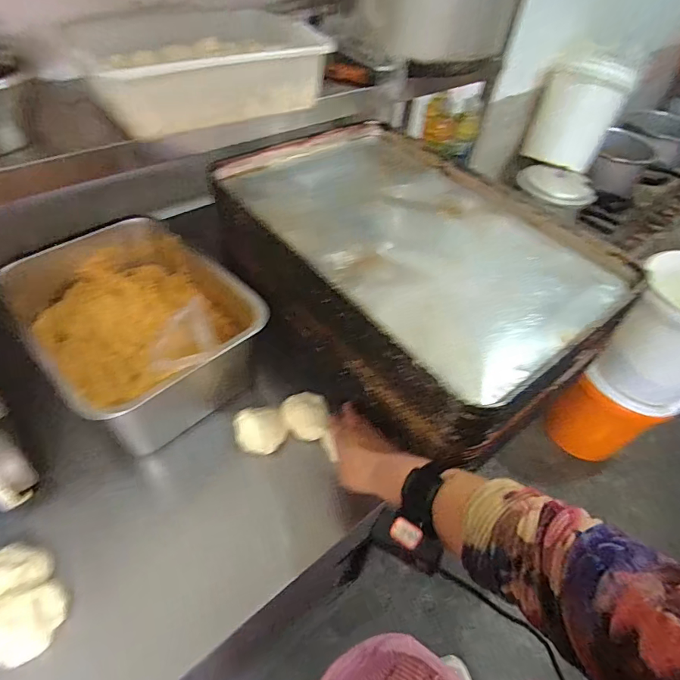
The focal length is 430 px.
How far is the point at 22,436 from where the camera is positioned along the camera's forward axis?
2.023 ft

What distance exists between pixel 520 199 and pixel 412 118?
0.661 meters

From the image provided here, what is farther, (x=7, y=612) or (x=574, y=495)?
(x=574, y=495)

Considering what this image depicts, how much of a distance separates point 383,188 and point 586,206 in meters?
1.189

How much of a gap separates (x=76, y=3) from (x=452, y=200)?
74.8 centimetres

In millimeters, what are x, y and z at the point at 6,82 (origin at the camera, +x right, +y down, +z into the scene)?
(-405, -313, 524)

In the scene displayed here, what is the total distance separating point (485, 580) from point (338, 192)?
67.4cm

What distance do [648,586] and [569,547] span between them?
0.214ft

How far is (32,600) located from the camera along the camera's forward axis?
451 mm

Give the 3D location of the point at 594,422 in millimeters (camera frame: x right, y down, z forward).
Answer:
(883, 286, 1501)

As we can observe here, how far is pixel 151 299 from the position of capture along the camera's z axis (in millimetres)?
730

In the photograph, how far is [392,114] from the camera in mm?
1272

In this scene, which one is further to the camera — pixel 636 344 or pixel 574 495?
pixel 574 495

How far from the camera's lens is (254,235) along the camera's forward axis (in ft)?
2.211

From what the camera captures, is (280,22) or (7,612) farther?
(280,22)

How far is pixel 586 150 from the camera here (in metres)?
1.802

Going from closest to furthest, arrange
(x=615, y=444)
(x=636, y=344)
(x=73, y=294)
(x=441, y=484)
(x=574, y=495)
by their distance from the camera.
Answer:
(x=441, y=484), (x=73, y=294), (x=636, y=344), (x=615, y=444), (x=574, y=495)

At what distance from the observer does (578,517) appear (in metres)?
0.352

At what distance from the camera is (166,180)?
926 millimetres

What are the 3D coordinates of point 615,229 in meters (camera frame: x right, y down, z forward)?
(1.043, -0.420, 1.637)

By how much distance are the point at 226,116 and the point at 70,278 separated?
14.13 inches

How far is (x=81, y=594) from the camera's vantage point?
68.3cm

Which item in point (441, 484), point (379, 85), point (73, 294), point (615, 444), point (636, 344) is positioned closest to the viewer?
point (441, 484)
